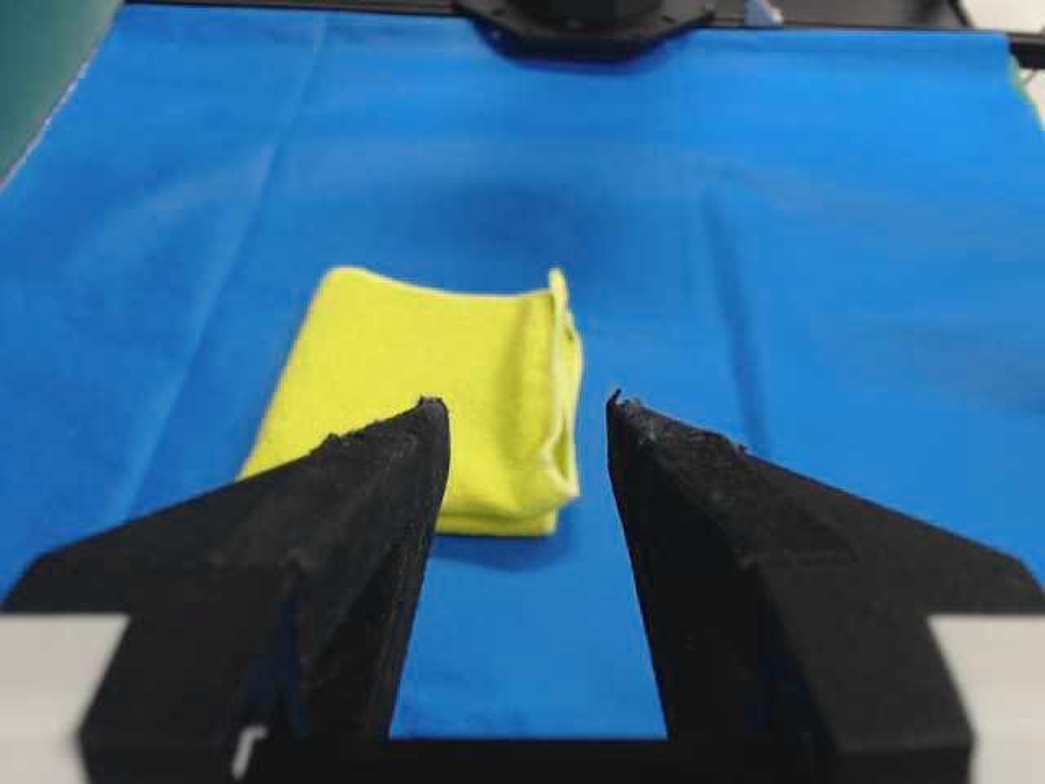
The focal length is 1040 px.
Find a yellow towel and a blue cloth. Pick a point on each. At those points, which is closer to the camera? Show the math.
Yellow towel: at (382, 343), depth ≈ 51.7 cm
Blue cloth: at (789, 221), depth ≈ 62.2 cm
Comparison: 51.7 < 62.2
Closer to the camera: yellow towel
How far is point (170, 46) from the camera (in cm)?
77.2
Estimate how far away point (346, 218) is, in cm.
62.4
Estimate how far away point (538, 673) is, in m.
0.409
